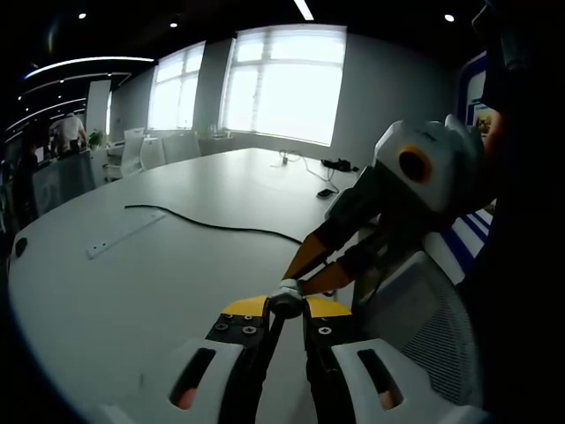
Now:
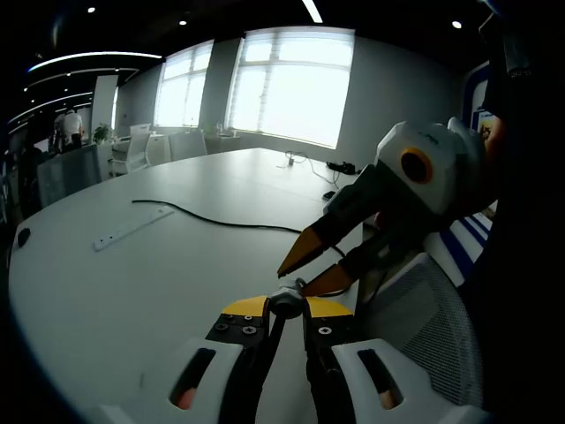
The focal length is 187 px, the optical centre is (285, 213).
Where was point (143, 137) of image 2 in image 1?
[137, 141]
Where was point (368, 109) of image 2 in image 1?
[362, 105]
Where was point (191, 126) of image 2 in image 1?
[185, 128]
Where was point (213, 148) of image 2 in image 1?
[206, 150]
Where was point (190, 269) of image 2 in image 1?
[184, 274]
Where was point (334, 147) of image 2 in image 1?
[328, 144]
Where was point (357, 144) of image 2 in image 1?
[352, 141]
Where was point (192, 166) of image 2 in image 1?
[186, 168]
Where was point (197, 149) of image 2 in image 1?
[191, 151]
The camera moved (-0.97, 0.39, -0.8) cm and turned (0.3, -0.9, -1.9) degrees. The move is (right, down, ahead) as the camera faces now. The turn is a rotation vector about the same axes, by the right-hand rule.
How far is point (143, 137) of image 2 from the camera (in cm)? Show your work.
Same point in image 1: (137, 141)
Lens distortion: too large to triangulate
Depth ≈ 191.3 cm
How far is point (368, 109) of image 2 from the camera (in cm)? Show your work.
Same point in image 1: (362, 105)
Lens distortion: too large to triangulate
Depth ≈ 185.0 cm
